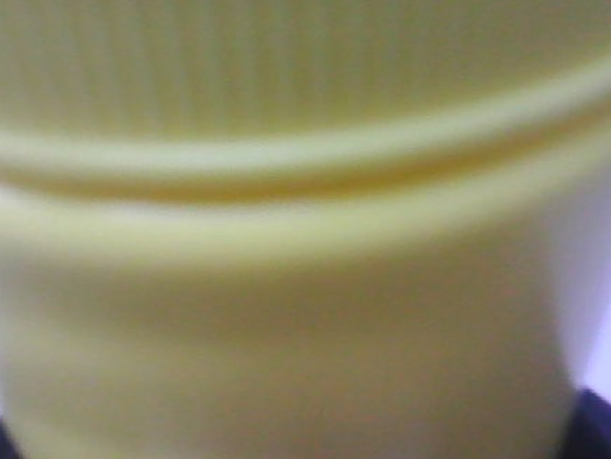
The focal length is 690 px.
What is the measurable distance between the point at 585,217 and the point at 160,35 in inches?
1.89

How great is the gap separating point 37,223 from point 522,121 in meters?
0.042

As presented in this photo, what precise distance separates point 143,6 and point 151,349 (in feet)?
0.078

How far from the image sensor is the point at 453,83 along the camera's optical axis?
0.181 feet

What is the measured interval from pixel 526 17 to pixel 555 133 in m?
0.014

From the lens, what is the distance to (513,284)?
56mm

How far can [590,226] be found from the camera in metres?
0.075

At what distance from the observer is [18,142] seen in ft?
0.173

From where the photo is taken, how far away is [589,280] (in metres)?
0.073

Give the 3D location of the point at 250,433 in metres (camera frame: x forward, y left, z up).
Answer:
(0.045, 0.004, -0.013)

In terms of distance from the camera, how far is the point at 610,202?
8.4 cm

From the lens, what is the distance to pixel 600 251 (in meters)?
0.079

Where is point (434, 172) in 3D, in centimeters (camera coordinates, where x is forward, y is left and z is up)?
(5.6, -1.0, 0.5)

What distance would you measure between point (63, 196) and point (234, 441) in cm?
2.3

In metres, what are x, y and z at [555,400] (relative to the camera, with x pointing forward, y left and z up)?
(0.054, -0.019, -0.013)

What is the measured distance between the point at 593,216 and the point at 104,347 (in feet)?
0.180

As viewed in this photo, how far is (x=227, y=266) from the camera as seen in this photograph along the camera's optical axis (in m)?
0.046

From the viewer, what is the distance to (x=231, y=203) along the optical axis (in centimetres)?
5.1
